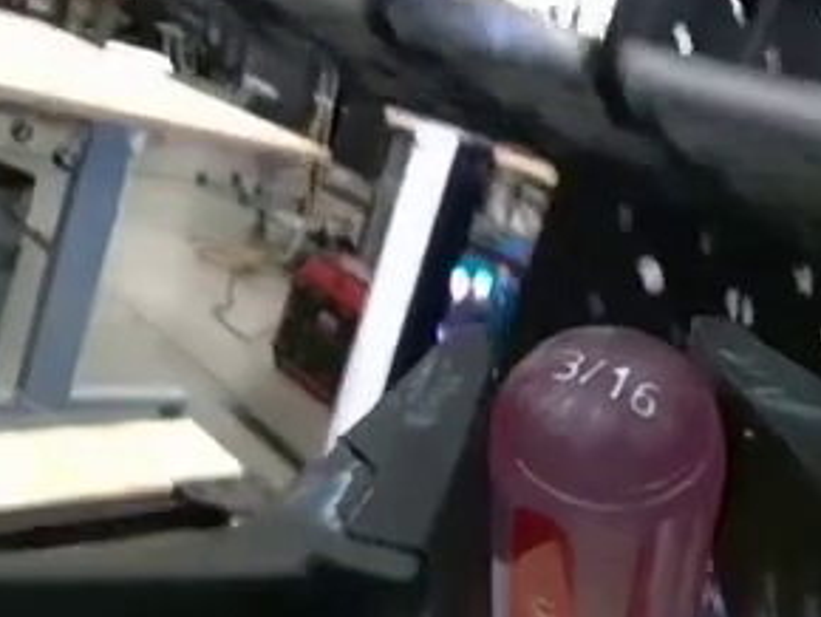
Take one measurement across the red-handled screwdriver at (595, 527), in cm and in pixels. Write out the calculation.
True span ≈ 2.1 cm
Opposite edges: (494, 527), (714, 527)
Apparent span = 714 − 494 = 220 px
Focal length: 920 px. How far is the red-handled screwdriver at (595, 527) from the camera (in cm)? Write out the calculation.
Depth = focal length × true span ÷ apparent span = 920 × 2.1 ÷ 220 = 8.8 cm
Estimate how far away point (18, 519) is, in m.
0.486
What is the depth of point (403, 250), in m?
1.857
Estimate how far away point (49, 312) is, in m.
1.919
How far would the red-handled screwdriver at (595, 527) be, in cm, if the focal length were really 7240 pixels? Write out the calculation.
Depth = focal length × true span ÷ apparent span = 7240 × 2.1 ÷ 220 = 69.1 cm
